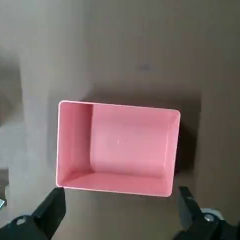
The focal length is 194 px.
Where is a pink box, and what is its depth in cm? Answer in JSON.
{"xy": [117, 148], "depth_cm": 62.0}
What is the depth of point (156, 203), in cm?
63.6
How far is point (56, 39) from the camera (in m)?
0.589
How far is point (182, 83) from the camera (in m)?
0.594
